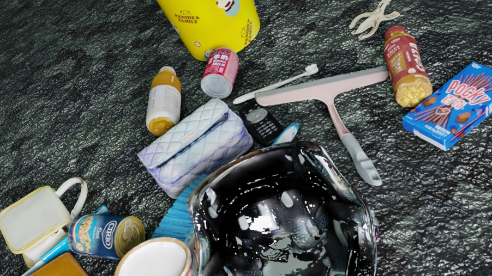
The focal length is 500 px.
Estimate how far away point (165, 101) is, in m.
1.03
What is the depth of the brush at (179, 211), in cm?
82.7
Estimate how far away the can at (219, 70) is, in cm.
104.6
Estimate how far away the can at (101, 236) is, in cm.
85.7
